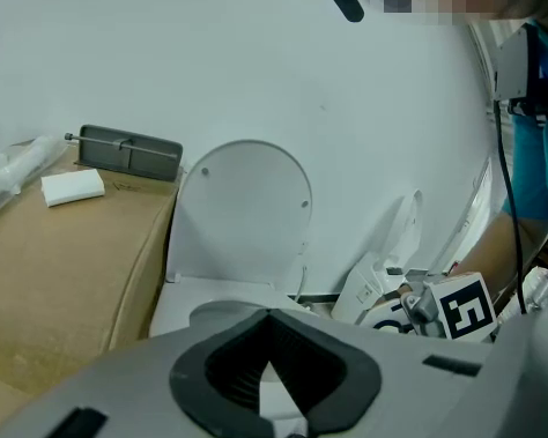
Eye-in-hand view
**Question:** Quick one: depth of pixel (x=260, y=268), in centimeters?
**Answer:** 52.3

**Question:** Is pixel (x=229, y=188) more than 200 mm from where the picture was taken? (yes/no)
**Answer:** Yes.

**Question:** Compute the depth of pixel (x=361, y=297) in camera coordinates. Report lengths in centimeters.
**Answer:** 94.0

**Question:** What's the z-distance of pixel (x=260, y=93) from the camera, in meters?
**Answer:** 0.520

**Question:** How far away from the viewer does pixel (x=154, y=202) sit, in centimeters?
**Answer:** 29.3

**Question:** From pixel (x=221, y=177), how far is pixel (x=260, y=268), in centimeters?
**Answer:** 29.8

